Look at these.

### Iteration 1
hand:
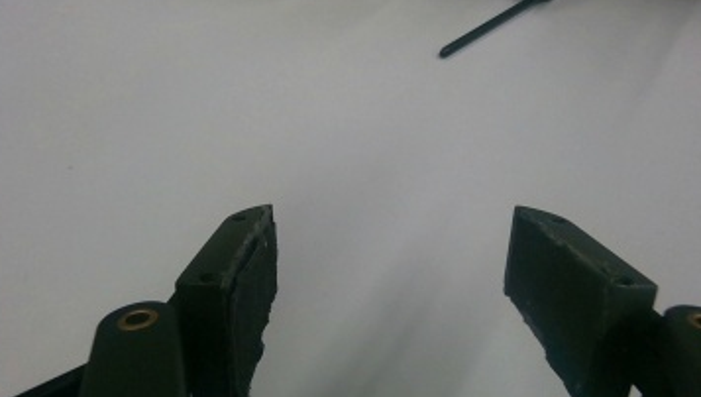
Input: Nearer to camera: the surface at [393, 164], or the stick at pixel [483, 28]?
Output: The surface at [393, 164].
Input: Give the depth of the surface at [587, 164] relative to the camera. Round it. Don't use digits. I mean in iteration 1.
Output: Twenty-two centimetres.

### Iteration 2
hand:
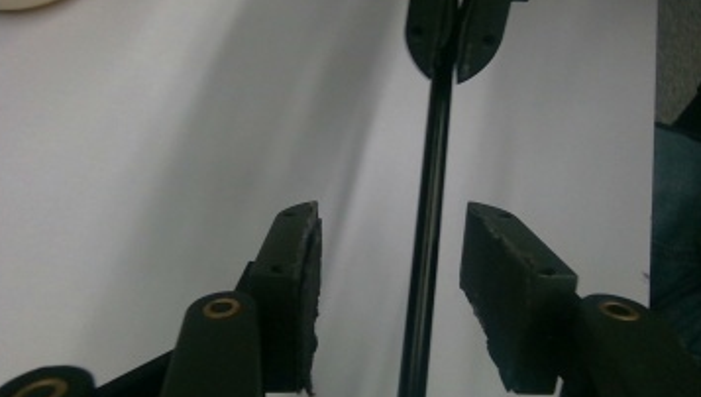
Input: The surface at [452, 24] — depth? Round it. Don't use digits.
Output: Eleven centimetres.
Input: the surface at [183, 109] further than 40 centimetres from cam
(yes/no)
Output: No.
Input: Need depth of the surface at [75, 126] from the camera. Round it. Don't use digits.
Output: Twenty centimetres.

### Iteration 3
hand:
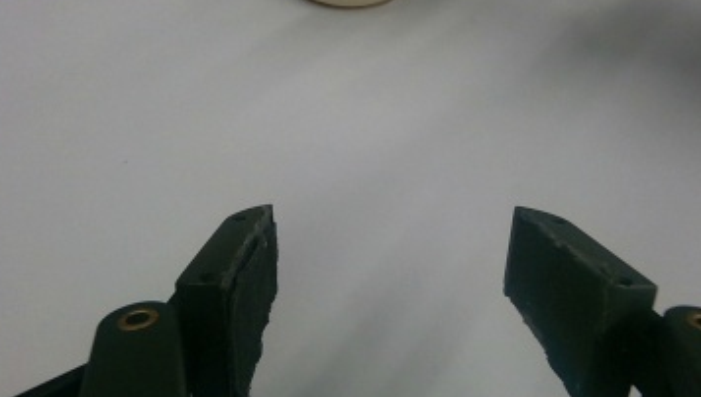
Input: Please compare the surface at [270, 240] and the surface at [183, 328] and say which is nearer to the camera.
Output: The surface at [183, 328].
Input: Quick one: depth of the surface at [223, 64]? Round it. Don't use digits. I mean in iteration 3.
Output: Twenty-eight centimetres.
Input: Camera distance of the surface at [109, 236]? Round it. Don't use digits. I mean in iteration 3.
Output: Twenty-one centimetres.
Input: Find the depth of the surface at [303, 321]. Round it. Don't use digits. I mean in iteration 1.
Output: Seventeen centimetres.
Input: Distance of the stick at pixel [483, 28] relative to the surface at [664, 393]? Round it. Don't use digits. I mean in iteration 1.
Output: Twenty-five centimetres.
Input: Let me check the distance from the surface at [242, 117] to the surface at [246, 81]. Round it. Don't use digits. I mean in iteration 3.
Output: Three centimetres.
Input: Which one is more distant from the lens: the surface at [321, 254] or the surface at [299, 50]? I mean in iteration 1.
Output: The surface at [299, 50].
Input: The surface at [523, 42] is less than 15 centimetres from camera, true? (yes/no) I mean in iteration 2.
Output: No.
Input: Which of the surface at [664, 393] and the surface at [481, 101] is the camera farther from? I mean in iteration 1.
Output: The surface at [481, 101].
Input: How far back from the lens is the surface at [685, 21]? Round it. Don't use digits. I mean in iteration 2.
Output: One hundred seventeen centimetres.
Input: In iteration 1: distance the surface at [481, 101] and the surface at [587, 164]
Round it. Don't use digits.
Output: Six centimetres.
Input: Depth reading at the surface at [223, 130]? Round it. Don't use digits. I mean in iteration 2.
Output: Twenty centimetres.
